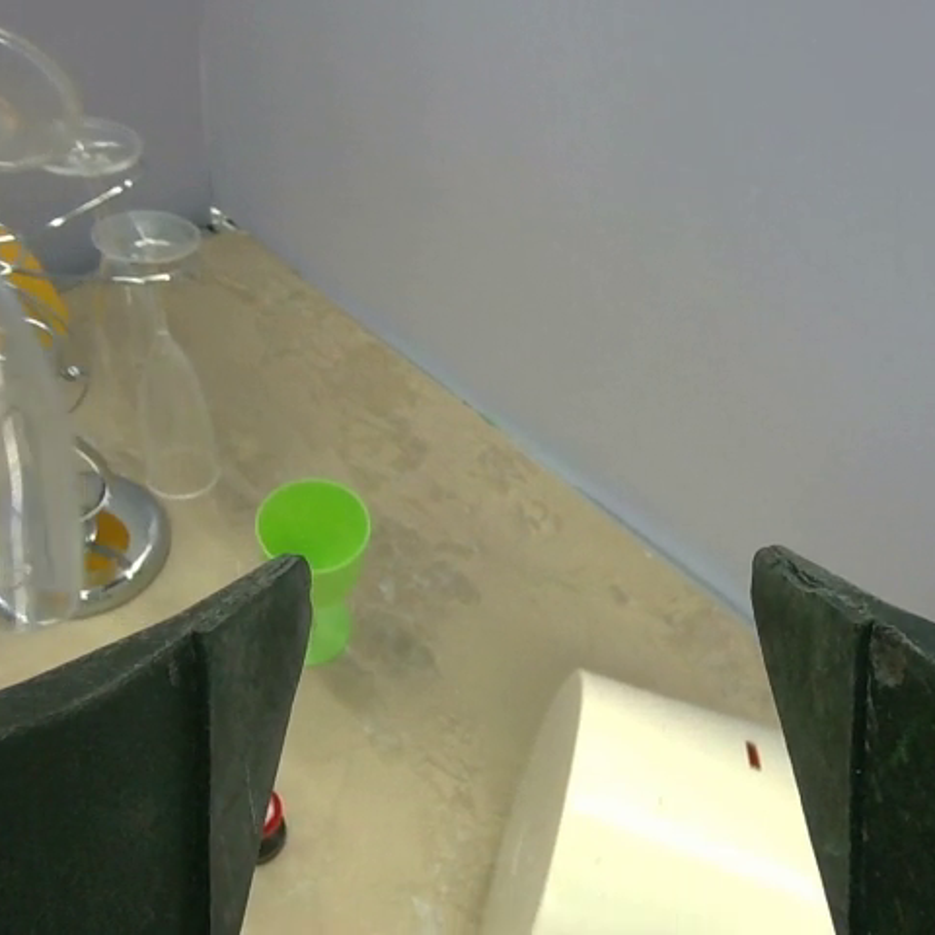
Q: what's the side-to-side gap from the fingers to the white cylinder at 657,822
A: right: 7 centimetres
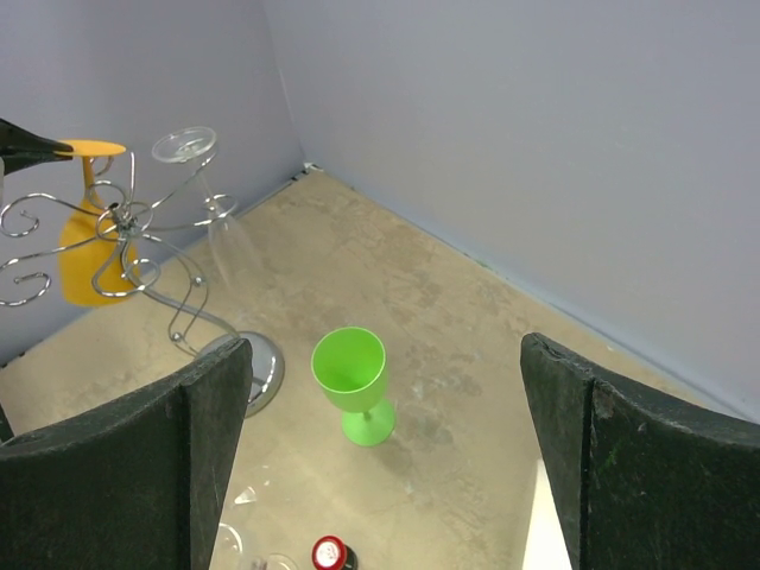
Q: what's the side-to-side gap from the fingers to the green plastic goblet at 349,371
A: left: 5 centimetres
